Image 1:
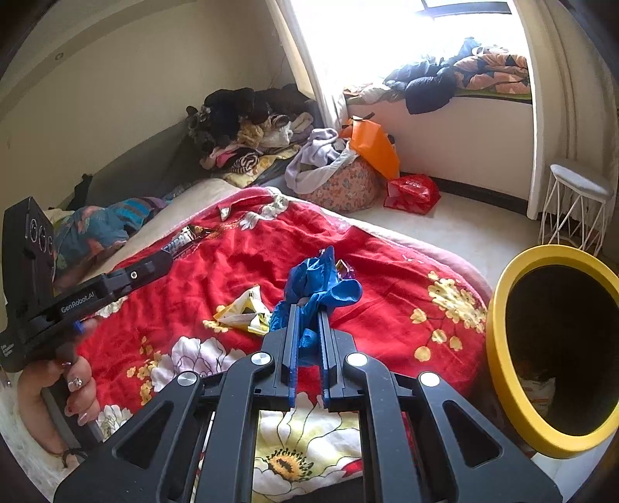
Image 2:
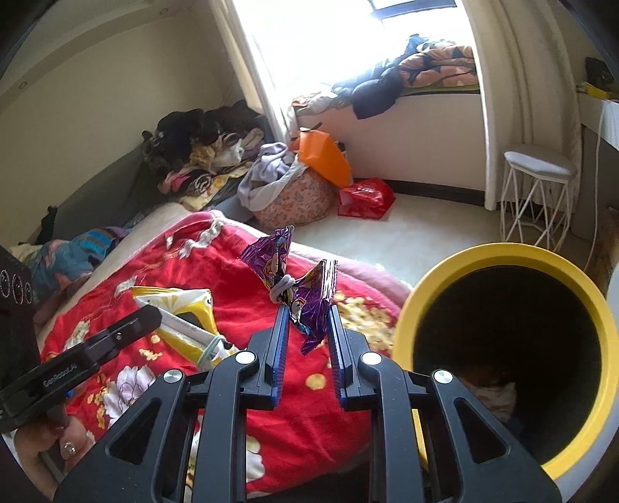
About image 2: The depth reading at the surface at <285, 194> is 139.8 cm.
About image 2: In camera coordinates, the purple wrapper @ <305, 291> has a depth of 12.8 cm.
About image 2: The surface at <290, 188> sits 138.7 cm from the camera.
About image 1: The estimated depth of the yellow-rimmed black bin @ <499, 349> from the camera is 14.3 cm.
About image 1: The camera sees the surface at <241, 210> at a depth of 66.0 cm.
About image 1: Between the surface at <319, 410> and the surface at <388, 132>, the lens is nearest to the surface at <319, 410>.
